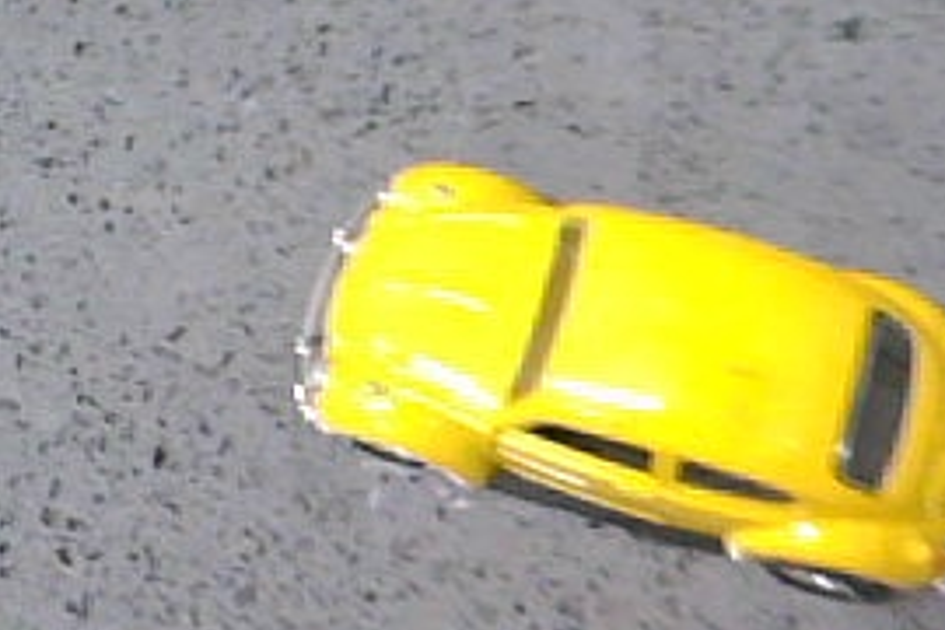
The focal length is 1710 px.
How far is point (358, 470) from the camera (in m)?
0.28
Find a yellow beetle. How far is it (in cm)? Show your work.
Pixel: (754, 397)
Endpoints: (625, 514), (715, 227)
Size in pixels = sqrt((715 - 625)^2 + (514 - 227)^2) = 301 px
Actual size: about 4.6 cm
Distance from the camera = focal length * actual size / size in pixels = 1710 * 4.6 / 301 = 26.1 cm
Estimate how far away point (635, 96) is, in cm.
30.0
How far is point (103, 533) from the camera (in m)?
0.27
